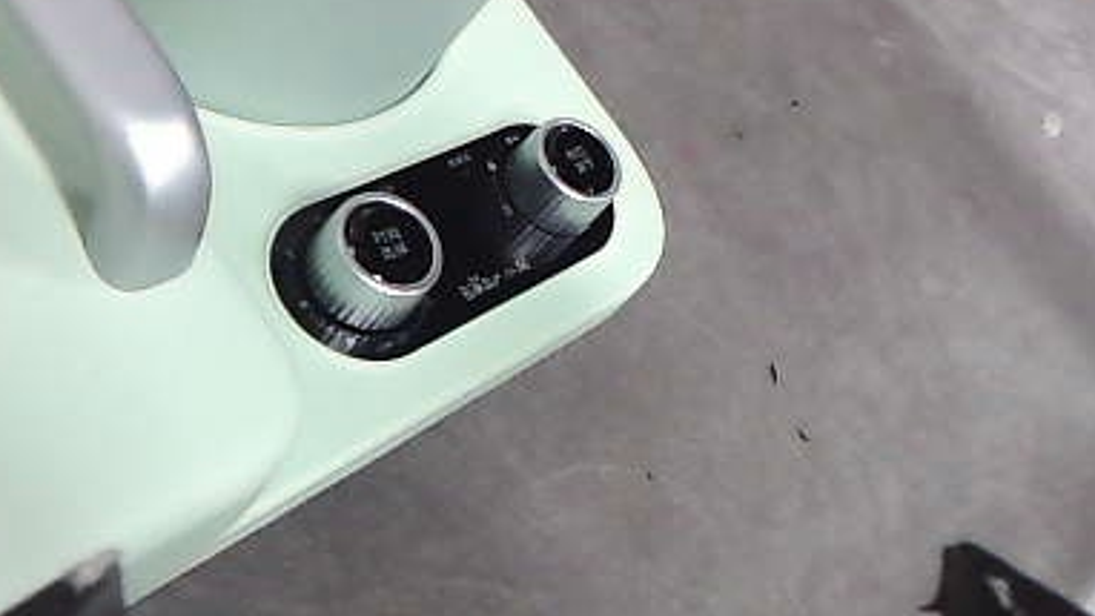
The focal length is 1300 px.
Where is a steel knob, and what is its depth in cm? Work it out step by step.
Position in the image: (376, 250)
Edges: (331, 318), (413, 208)
Span in the image = √((413 - 331)² + (318 - 208)²) = 137 px
True span ≈ 3.8 cm
Distance = focal length · true span / span in the image = 1300 · 3.8 / 137 = 36.1 cm
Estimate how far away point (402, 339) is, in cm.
36.1
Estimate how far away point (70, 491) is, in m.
0.261
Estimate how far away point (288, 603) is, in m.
0.368
